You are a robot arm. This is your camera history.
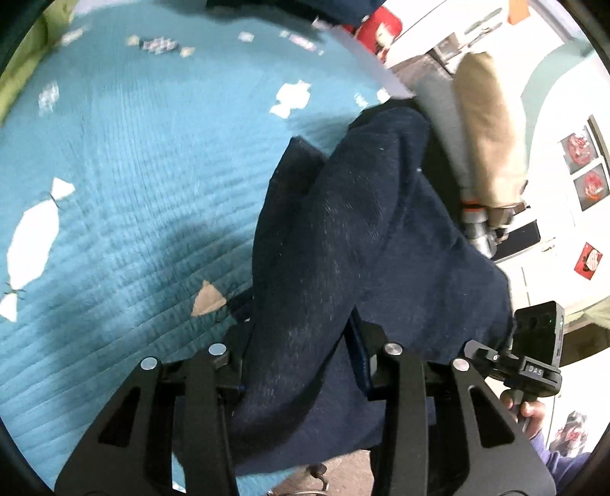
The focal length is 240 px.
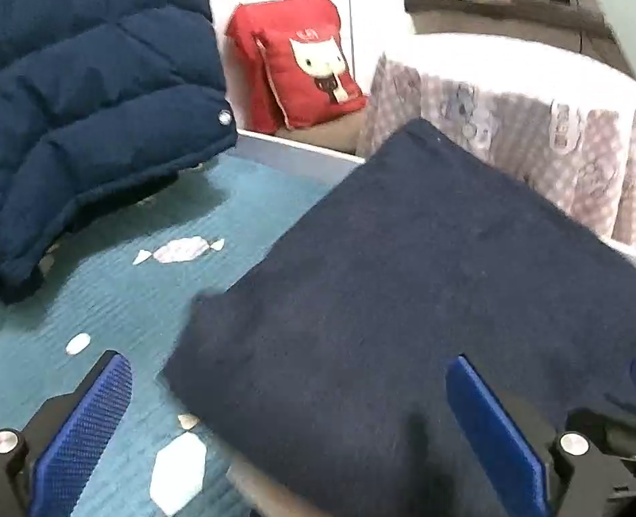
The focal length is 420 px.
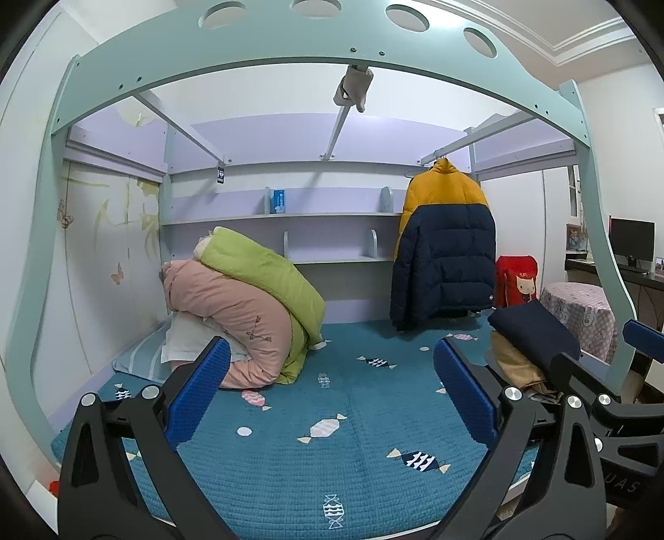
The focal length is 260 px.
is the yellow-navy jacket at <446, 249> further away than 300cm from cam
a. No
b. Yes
a. No
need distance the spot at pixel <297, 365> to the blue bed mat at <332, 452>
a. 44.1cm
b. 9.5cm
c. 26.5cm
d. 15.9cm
a. 44.1cm
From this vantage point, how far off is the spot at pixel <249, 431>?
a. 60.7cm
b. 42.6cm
a. 60.7cm
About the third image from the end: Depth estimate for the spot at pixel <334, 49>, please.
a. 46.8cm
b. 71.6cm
b. 71.6cm
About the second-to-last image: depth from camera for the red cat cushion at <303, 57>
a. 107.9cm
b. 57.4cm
a. 107.9cm
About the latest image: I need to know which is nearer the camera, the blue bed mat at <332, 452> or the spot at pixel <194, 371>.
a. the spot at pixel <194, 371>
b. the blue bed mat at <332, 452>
a. the spot at pixel <194, 371>
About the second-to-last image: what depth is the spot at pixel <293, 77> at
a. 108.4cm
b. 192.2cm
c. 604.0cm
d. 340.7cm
a. 108.4cm
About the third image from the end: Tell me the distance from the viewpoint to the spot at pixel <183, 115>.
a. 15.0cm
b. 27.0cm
b. 27.0cm
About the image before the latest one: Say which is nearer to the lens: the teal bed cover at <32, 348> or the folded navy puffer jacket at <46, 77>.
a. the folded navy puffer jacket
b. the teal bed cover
a. the folded navy puffer jacket
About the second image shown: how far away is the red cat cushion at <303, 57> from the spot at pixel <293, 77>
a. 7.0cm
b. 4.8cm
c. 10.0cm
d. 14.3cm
a. 7.0cm
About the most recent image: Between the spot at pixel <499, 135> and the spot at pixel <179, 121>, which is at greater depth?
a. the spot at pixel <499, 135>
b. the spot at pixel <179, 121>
a. the spot at pixel <499, 135>
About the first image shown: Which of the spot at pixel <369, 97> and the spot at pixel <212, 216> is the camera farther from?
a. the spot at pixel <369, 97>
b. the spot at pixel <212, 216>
a. the spot at pixel <369, 97>
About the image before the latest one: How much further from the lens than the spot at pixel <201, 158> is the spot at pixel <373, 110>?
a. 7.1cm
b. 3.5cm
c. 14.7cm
c. 14.7cm
